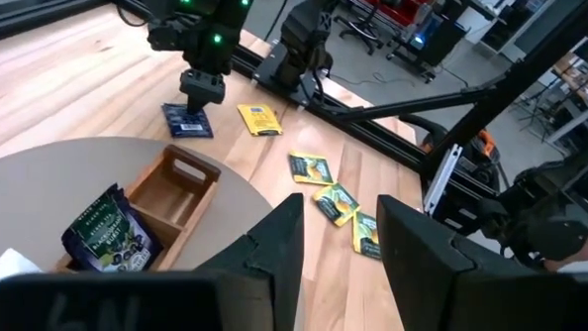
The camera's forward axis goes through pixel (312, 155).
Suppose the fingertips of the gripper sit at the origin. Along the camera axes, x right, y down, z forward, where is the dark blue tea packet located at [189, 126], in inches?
-7.8, -2.5, 14.9
